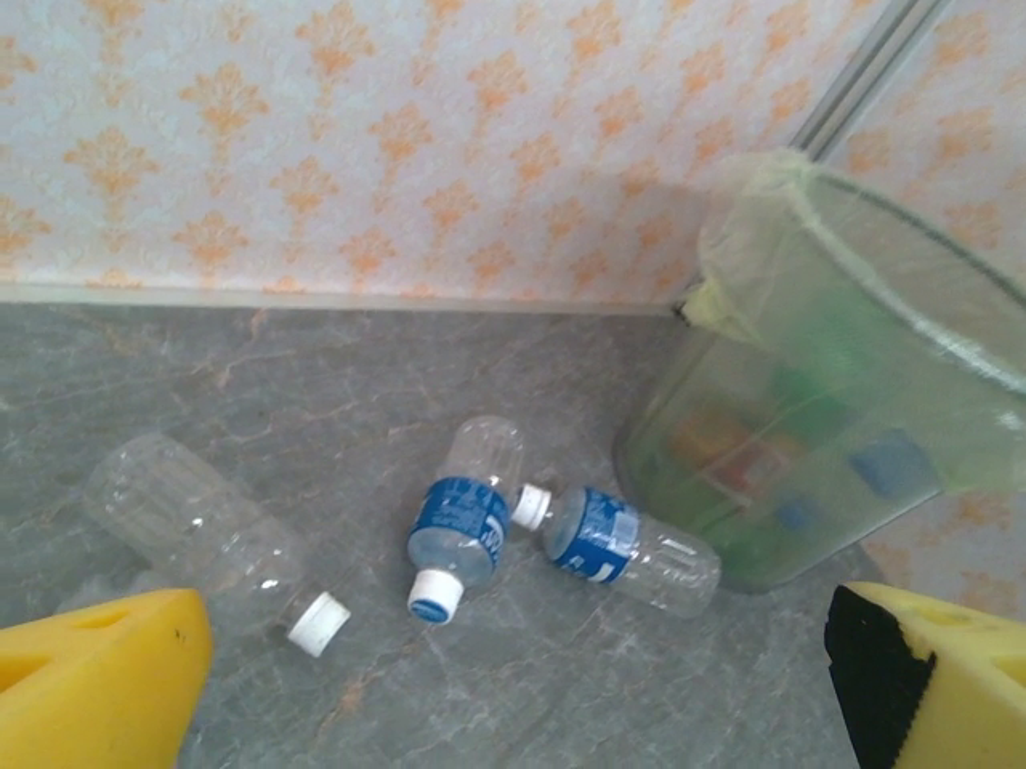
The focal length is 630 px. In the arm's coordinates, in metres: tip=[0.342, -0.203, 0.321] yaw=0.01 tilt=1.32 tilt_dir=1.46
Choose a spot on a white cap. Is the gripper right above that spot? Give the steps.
White cap: at (326, 616)
Where the gripper would land: below the image
Error right in the image ≈ 0.004 m
Error up in the image ≈ 0.128 m
Image right, in the arm's axes = (cos(yaw), sin(yaw)) = (cos(0.01), sin(0.01)) = (1.000, 0.010)
Image up, in the arm's axes = (-sin(yaw), cos(yaw)) = (-0.010, 1.000)
Move = error right · image right + error up · image up = 0.004 · (1.000, 0.010) + 0.128 · (-0.010, 1.000) = (0.003, 0.128) m
New position = tip + move = (0.342, -0.203) + (0.003, 0.128) = (0.345, -0.075) m
Length of the move = √(0.003² + 0.128²) = 0.128 m
Lined up (within 0.02 m)? 0.128 ≥ 0.02, so no
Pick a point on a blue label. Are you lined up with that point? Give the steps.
Blue label: at (597, 553)
Where the gripper would land: below the image
Error right in the image ≈ 0.181 m
Error up in the image ≈ 0.211 m
Image right, in the arm's axes = (cos(yaw), sin(yaw)) = (cos(0.01), sin(0.01)) = (1.000, 0.010)
Image up, in the arm's axes = (-sin(yaw), cos(yaw)) = (-0.010, 1.000)
Move = error right · image right + error up · image up = 0.181 · (1.000, 0.010) + 0.211 · (-0.010, 1.000) = (0.179, 0.213) m
New position = tip + move = (0.342, -0.203) + (0.179, 0.213) = (0.521, 0.010) m
Length of the move = √(0.179² + 0.213²) = 0.278 m
Lined up (within 0.02 m)? 0.278 ≥ 0.02, so no
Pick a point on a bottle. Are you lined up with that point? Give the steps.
Bottle: at (154, 495)
Where the gripper would land: below the image
Error right in the image ≈ -0.103 m
Error up in the image ≈ 0.170 m
Image right, in the arm's axes = (cos(yaw), sin(yaw)) = (cos(0.01), sin(0.01)) = (1.000, 0.010)
Image up, in the arm's axes = (-sin(yaw), cos(yaw)) = (-0.010, 1.000)
Move = error right · image right + error up · image up = -0.103 · (1.000, 0.010) + 0.170 · (-0.010, 1.000) = (-0.105, 0.169) m
New position = tip + move = (0.342, -0.203) + (-0.105, 0.169) = (0.237, -0.034) m
Length of the move = √((-0.105)² + 0.169²) = 0.199 m
Lined up (within 0.02 m)? 0.199 ≥ 0.02, so no
